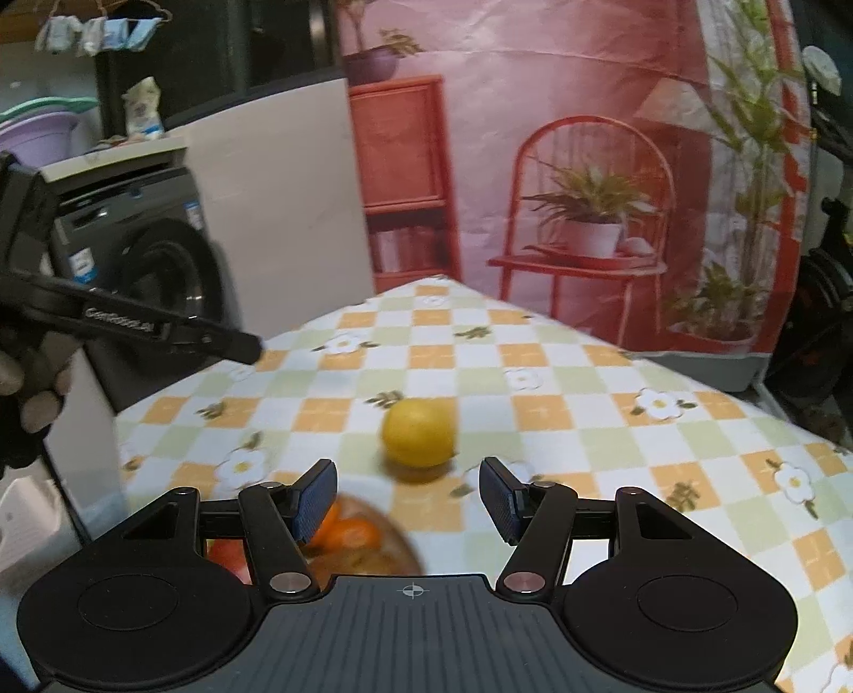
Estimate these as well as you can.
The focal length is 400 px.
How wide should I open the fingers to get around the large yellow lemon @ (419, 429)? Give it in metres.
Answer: 0.060m wide.
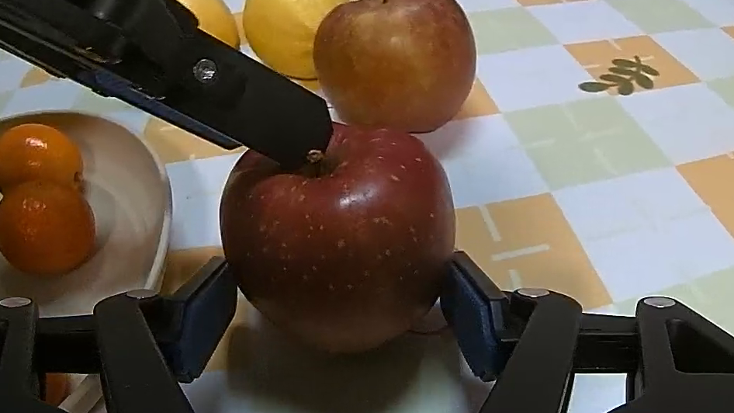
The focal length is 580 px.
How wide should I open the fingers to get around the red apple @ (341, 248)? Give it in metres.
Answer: 0.051m wide.
